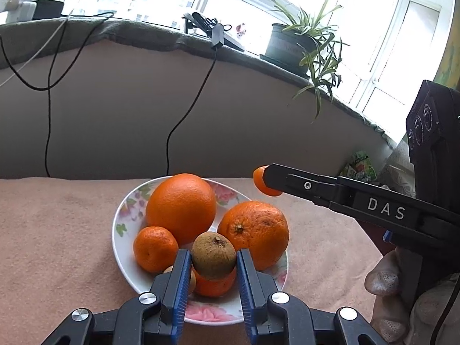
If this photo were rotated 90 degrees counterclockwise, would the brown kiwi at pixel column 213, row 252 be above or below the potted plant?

below

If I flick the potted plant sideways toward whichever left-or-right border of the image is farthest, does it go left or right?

left

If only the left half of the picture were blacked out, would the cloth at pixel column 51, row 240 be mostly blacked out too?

yes

